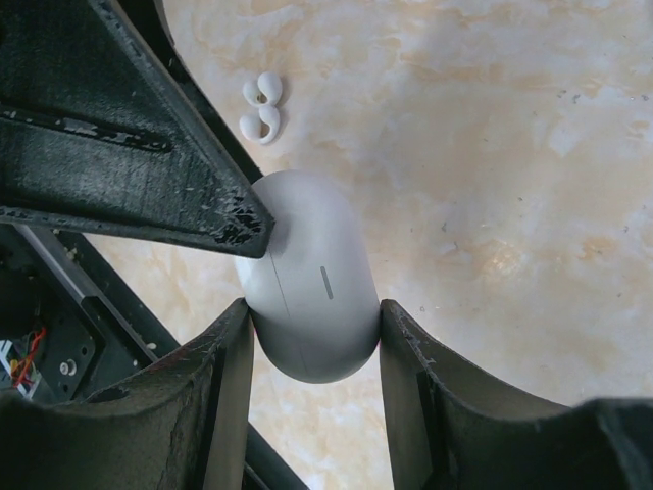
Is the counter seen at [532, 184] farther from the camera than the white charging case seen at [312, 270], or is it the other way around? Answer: the counter
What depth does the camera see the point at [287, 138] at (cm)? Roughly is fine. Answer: 29cm
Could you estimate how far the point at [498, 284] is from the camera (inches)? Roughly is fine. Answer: 9in
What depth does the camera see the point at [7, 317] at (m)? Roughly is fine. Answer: 0.36m
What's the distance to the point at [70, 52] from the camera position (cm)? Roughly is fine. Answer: 10cm
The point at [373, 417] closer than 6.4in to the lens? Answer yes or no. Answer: no
